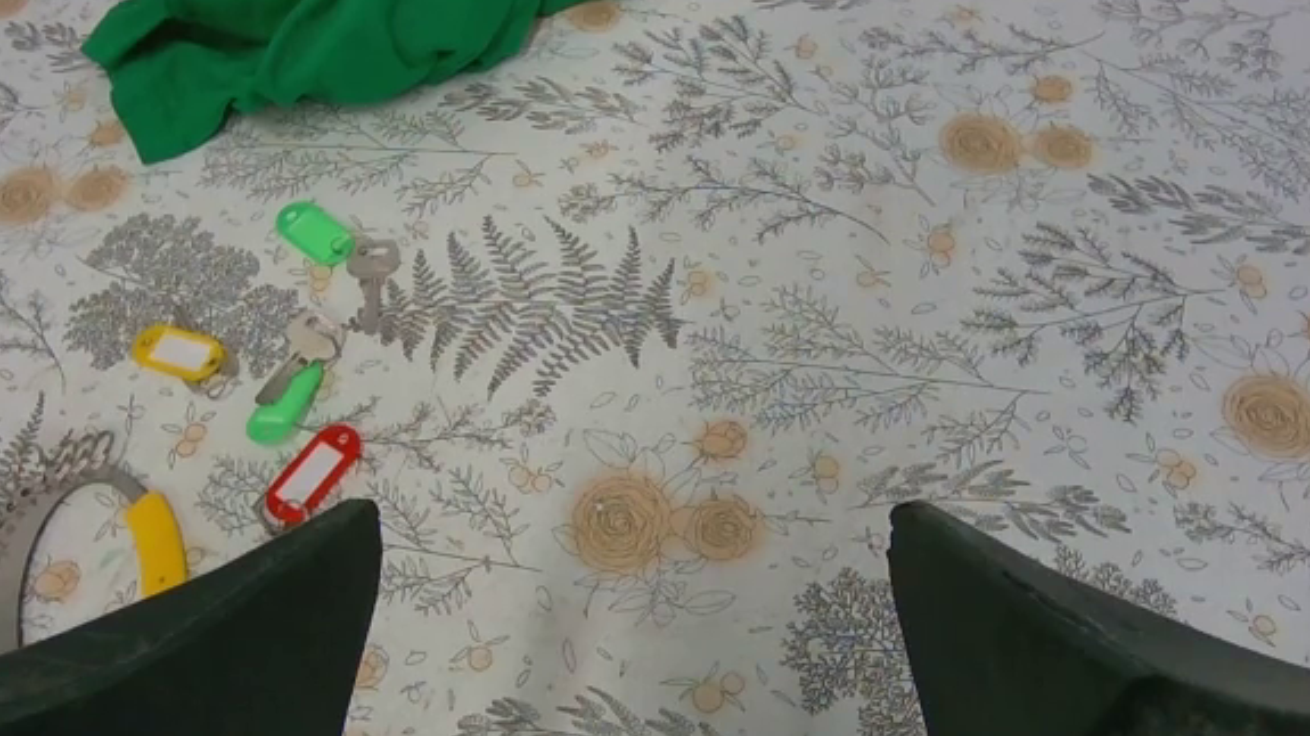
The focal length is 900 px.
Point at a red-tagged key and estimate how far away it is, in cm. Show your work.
Location: (333, 450)
Opposite edges: (273, 518), (354, 431)
Apparent size = √((354 - 273)² + (518 - 431)²) = 119 px
Actual size ≈ 4.9 cm
Depth = focal length · actual size / apparent size = 900 · 4.9 / 119 = 37.1 cm
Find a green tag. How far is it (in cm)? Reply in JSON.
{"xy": [301, 222], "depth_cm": 43.9}
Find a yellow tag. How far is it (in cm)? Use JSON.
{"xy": [176, 352], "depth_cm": 40.8}
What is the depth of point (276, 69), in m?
0.425
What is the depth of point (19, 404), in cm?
40.5
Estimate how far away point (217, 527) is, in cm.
37.4
